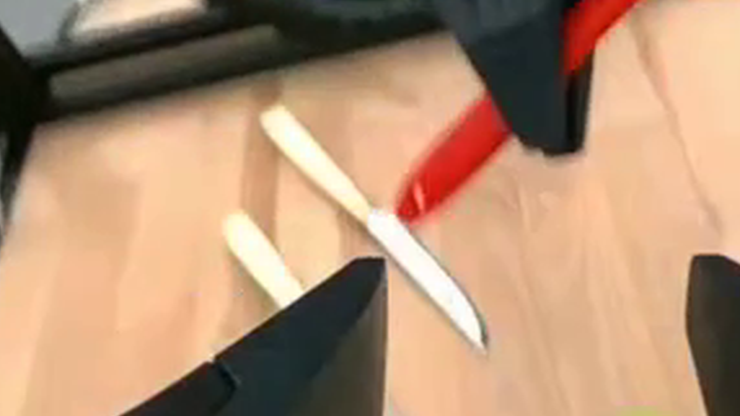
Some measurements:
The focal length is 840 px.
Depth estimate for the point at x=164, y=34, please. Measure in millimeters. 620 millimeters
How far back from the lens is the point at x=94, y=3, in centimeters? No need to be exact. 69 centimeters
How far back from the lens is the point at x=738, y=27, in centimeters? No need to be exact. 50 centimeters
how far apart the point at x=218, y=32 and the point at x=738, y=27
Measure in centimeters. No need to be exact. 36 centimeters
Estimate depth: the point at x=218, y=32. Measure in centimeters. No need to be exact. 61 centimeters
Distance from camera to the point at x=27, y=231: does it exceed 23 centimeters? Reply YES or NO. YES
